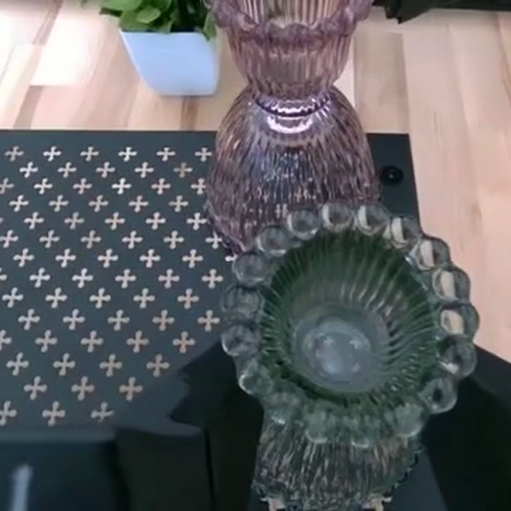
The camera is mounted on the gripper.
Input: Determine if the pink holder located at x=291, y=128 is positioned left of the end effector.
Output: yes
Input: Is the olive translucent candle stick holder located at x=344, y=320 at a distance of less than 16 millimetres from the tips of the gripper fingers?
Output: no
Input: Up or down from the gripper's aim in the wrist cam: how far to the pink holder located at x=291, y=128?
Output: The up/down move of the end effector in its own frame that lines it up with the pink holder located at x=291, y=128 is 46 millimetres up.
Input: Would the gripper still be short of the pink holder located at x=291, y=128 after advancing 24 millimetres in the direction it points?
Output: yes
